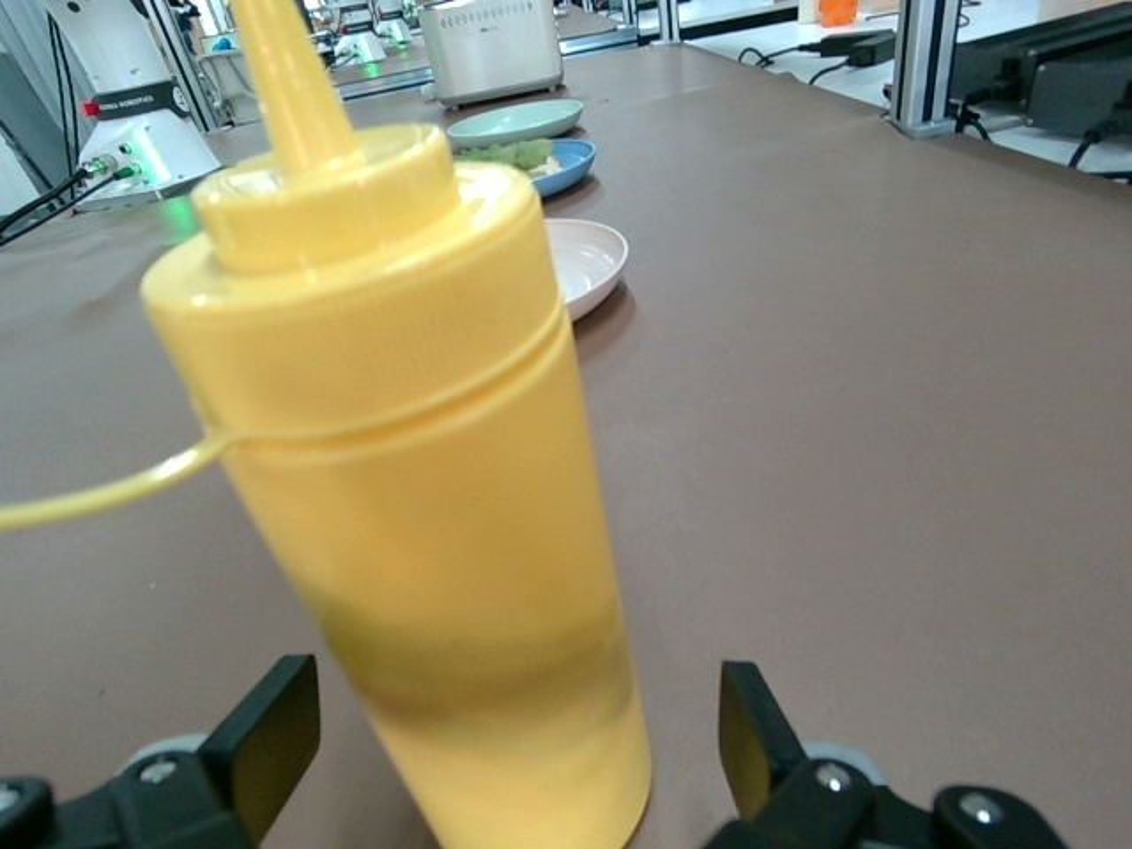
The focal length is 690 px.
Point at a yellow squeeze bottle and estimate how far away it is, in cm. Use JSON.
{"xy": [359, 319], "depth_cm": 8.3}
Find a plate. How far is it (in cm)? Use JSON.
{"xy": [588, 248], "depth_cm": 51.5}
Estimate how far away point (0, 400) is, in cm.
49.8
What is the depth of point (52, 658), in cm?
26.9
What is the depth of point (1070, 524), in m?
0.24
